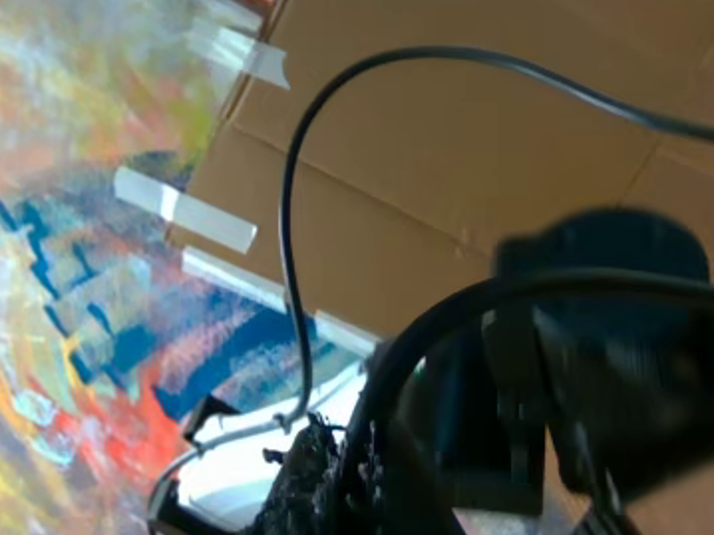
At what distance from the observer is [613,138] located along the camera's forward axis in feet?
3.176

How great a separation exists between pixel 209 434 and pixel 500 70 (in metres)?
0.714

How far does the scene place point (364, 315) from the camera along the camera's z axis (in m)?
1.044

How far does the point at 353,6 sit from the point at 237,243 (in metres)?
0.391

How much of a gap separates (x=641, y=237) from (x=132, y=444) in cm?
104.9

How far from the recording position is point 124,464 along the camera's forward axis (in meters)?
1.109

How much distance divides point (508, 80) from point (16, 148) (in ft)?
2.413

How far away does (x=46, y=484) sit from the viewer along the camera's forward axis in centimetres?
110.9

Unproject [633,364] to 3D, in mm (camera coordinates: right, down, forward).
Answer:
(83, 29, 198)

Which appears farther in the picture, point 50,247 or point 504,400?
point 50,247

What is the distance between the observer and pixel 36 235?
0.978m

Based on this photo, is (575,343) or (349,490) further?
(575,343)

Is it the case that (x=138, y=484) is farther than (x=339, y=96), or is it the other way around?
(x=138, y=484)

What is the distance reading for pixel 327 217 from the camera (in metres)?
0.991

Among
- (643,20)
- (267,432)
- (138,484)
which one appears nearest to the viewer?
(267,432)

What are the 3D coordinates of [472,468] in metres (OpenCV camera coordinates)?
(0.045, 0.079, 0.261)

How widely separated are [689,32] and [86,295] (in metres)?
0.991

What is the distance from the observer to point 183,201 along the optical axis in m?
0.972

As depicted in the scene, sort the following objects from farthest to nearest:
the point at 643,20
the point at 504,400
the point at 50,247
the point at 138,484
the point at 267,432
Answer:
the point at 138,484 > the point at 50,247 > the point at 643,20 > the point at 267,432 > the point at 504,400

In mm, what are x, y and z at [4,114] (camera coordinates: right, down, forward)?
(-521, -226, 919)

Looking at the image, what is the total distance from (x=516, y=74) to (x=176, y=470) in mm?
749

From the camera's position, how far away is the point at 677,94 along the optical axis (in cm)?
95.3

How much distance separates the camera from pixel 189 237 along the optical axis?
99.0 centimetres
